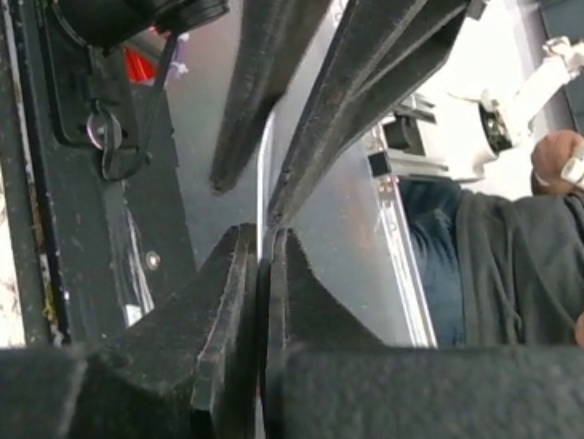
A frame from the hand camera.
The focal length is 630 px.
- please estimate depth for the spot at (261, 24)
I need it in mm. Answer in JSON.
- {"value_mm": 143}
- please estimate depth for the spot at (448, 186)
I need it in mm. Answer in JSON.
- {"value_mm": 1173}
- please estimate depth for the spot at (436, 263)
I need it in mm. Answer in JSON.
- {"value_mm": 1138}
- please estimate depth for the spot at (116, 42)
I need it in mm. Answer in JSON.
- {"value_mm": 431}
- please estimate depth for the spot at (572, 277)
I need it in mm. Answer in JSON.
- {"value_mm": 1074}
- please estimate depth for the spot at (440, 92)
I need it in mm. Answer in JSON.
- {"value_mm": 1095}
